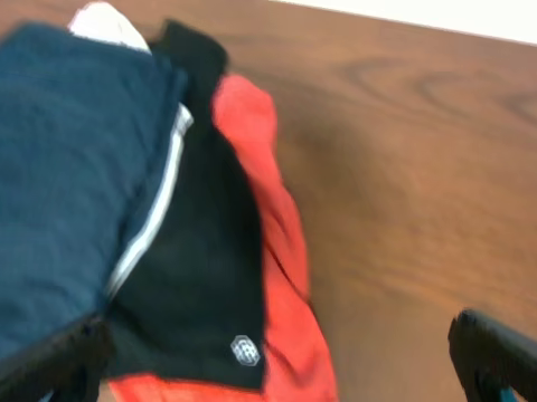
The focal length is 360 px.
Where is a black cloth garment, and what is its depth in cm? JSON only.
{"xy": [186, 308], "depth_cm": 31.7}
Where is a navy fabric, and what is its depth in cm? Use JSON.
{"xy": [47, 122], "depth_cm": 35.3}
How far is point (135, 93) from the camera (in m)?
0.372
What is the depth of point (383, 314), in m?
0.337
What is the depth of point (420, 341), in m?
0.330
